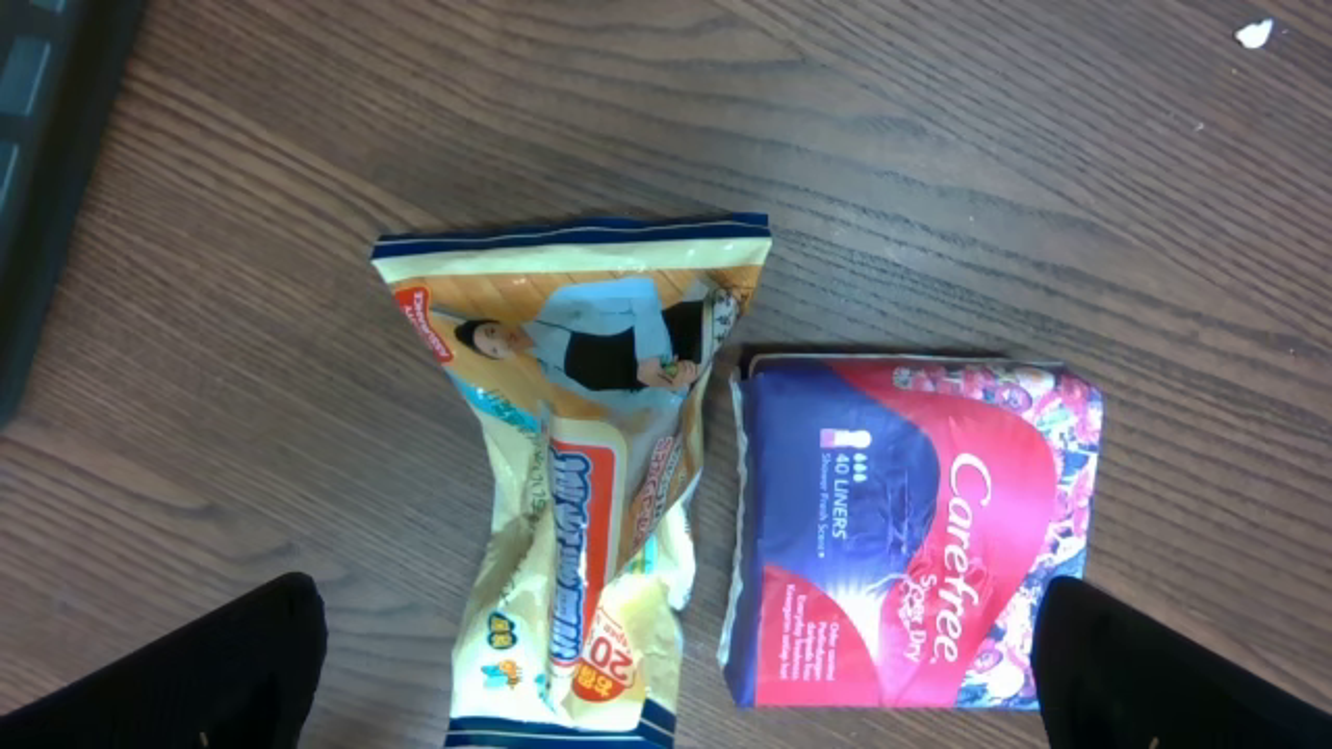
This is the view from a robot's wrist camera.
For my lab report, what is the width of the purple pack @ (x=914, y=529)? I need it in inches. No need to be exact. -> 5 in
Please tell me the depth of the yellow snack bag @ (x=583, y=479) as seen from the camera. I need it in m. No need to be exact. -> 0.21 m
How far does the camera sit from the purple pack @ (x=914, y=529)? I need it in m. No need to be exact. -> 0.23 m
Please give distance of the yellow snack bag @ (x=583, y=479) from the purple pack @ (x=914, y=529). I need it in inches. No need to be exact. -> 5 in
